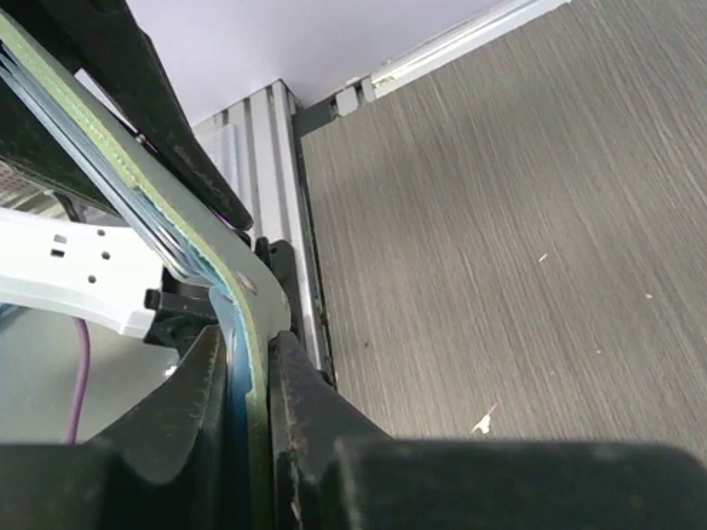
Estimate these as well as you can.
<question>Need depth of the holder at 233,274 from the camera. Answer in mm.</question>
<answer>114 mm</answer>
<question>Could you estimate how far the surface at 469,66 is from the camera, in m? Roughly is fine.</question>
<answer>0.56 m</answer>
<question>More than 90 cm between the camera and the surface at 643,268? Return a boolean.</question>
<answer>false</answer>
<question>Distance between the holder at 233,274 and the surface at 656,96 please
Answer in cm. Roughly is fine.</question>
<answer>44 cm</answer>
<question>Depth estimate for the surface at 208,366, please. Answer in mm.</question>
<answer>110 mm</answer>
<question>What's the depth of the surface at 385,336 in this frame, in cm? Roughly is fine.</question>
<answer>47 cm</answer>
